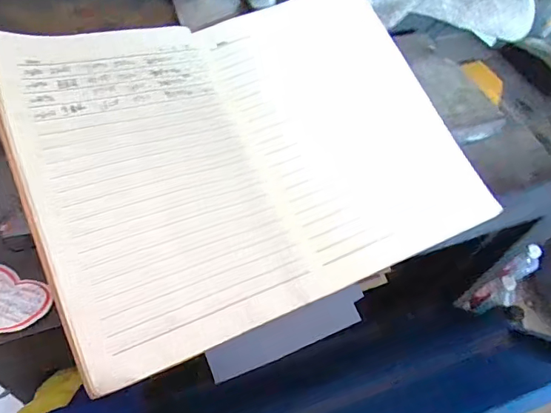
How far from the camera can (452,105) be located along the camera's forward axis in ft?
1.506

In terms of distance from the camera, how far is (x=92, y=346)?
0.847ft

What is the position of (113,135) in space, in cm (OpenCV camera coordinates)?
(-11.8, -5.2, 31.4)

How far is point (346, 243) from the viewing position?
36.6 centimetres

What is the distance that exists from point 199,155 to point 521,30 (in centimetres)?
38.5

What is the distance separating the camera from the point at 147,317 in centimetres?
27.9

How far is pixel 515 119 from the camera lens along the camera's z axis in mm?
492

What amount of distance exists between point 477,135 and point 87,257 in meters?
0.373

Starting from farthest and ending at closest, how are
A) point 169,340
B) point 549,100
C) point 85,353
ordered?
point 549,100 → point 169,340 → point 85,353

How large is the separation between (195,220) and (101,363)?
0.360 feet

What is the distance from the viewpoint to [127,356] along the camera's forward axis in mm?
266

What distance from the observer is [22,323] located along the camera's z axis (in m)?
0.287

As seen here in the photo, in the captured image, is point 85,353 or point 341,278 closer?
point 85,353

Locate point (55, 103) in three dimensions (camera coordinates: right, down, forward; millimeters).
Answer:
(-156, -73, 301)

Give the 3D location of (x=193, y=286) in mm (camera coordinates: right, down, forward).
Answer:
(-56, 54, 298)

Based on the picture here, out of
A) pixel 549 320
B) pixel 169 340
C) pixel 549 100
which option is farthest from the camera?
pixel 549 320

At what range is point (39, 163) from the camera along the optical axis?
280 mm

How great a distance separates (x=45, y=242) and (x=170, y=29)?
213 millimetres

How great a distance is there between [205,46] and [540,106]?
0.355m

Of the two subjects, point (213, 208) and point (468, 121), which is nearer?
point (213, 208)

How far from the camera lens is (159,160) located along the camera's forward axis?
32.3cm

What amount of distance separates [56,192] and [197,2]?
0.227 metres

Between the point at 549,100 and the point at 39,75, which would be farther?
the point at 549,100
